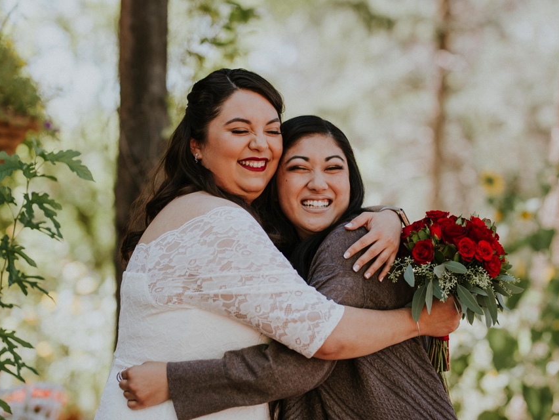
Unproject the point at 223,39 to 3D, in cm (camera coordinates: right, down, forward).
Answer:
(-33, -102, 375)

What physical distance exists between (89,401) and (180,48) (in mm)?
3982

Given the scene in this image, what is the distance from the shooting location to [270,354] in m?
2.01

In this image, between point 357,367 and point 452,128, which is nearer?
point 357,367

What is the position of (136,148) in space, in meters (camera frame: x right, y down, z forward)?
(-0.69, -0.30, 3.04)

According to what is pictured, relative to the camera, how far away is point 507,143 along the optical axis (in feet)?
42.6

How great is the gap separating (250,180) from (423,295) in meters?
0.78

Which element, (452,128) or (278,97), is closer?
(278,97)

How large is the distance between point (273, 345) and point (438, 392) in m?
0.65

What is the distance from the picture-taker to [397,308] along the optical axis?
7.25ft

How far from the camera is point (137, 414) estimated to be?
6.75 ft

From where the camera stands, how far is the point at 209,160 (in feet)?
7.94

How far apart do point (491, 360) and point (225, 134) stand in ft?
9.90

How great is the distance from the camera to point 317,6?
1190 centimetres

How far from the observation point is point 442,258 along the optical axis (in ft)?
6.90

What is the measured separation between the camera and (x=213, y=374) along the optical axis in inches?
79.0

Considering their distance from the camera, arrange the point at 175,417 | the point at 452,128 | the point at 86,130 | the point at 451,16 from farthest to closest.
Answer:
the point at 452,128
the point at 451,16
the point at 86,130
the point at 175,417

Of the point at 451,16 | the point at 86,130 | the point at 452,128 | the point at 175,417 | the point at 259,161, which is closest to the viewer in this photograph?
the point at 175,417

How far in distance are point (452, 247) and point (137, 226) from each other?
1.31 m

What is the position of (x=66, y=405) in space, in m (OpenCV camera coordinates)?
(-1.97, 1.81, 5.82)

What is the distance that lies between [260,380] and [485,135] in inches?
463

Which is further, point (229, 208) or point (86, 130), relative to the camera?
point (86, 130)

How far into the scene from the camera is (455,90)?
39.2 ft
